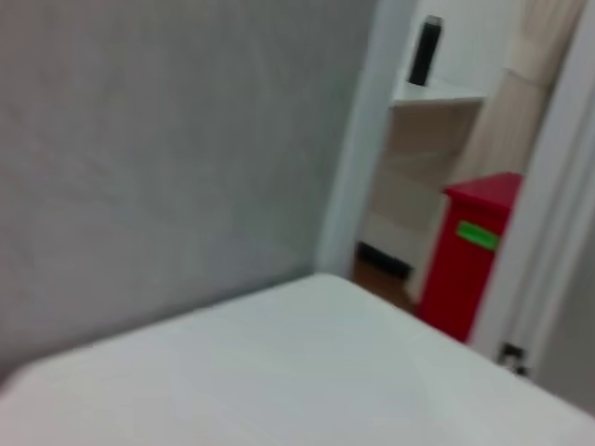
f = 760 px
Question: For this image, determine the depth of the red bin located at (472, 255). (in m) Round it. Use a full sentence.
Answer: As far as I can tell, the red bin located at (472, 255) is 1.85 m from the camera.

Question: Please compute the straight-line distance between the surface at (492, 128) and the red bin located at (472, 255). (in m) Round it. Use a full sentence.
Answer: The real-world distance between the surface at (492, 128) and the red bin located at (472, 255) is approximately 0.40 m.

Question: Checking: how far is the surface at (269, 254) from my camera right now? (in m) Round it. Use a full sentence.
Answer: Seen from the camera, the surface at (269, 254) lies at a depth of 0.73 m.

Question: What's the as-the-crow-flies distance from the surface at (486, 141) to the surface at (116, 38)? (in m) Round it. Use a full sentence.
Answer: The distance separating the surface at (486, 141) and the surface at (116, 38) is roughly 1.71 m.

